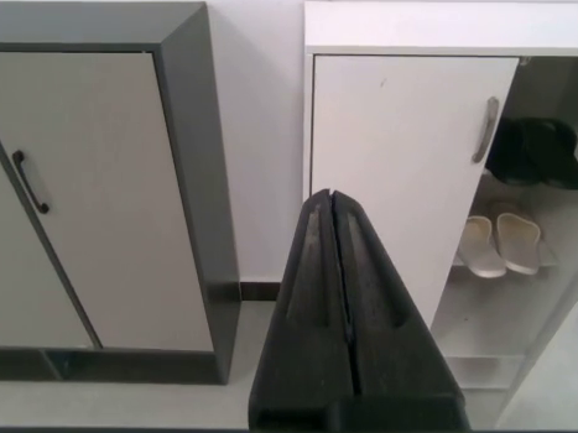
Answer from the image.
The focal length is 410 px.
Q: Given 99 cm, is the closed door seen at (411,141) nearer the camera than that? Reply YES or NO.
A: YES
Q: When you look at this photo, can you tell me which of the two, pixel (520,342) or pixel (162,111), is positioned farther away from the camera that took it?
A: pixel (520,342)
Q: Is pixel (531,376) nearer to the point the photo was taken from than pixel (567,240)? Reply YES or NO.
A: NO
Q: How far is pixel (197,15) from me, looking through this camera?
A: 67.2 cm
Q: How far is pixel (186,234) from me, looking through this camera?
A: 68.7 cm
